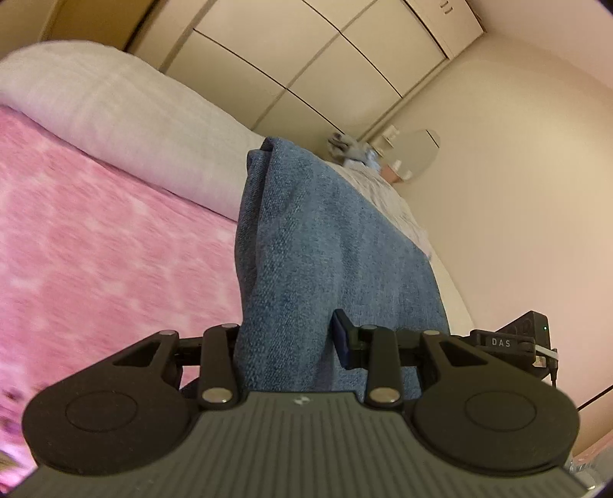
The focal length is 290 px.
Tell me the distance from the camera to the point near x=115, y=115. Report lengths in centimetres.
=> 57.8
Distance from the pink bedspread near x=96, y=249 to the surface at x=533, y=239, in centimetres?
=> 172.2
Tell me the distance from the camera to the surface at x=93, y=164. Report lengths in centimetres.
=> 57.5
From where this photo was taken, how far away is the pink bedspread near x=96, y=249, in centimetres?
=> 47.7
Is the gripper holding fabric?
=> yes, it is
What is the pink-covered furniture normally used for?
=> sleeping or resting
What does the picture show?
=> A black gripper holds a dark blue-grey piece of fabric near a bed with a pink patterned cover, with pale cabinets and a wall behind.
